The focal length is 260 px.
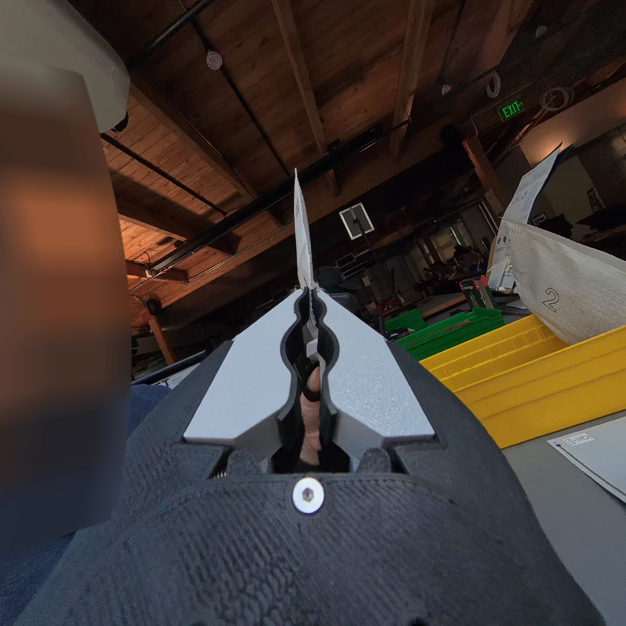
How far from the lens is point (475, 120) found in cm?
462.7

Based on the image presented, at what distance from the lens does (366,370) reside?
0.083 m

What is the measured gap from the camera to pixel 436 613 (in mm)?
38

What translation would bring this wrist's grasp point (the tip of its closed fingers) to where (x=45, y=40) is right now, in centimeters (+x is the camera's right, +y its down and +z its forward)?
(-112.3, -113.2, 95.2)

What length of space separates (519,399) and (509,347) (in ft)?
0.704

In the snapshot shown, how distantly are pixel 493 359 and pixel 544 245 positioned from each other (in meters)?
0.231

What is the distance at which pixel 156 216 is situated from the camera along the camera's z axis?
3.680m

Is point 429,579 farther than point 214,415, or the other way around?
point 214,415

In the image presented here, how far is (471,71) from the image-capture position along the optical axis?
3854 mm

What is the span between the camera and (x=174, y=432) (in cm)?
6.5

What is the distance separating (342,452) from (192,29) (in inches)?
119.12

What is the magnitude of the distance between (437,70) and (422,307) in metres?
3.606

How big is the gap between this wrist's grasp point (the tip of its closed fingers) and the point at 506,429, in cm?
37.5

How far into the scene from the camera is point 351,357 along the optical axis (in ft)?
0.290

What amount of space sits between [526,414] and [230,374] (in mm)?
426

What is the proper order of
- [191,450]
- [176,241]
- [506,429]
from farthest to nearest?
[176,241] → [506,429] → [191,450]

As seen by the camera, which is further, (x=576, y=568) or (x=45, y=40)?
(x=45, y=40)

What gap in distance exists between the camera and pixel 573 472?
0.929ft

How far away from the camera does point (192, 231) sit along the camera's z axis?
4504mm

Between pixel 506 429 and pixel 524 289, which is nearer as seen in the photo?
pixel 506 429

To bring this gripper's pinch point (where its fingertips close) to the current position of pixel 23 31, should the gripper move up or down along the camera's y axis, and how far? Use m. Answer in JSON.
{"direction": "up", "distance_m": 1.116}

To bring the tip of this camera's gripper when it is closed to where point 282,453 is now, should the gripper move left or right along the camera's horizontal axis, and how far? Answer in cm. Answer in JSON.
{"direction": "left", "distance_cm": 3.4}

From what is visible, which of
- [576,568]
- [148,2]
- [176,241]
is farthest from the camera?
[176,241]

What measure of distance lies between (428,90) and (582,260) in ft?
16.129

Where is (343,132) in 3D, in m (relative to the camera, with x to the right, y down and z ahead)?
(0.446, -2.667, 3.881)

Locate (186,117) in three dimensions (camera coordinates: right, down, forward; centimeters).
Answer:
(-125.8, -194.9, 261.5)

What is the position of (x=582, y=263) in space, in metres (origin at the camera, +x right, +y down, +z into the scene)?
(0.370, -0.068, 0.360)
